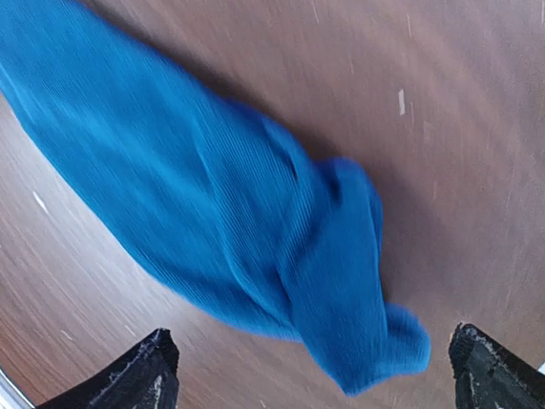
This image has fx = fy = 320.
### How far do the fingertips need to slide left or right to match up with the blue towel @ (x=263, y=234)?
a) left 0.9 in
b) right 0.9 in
a

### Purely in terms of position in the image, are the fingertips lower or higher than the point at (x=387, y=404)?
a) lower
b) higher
b

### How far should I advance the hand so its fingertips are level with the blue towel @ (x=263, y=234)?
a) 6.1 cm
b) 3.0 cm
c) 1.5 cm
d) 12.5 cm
a

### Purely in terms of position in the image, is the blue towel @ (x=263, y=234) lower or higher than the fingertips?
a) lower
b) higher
b

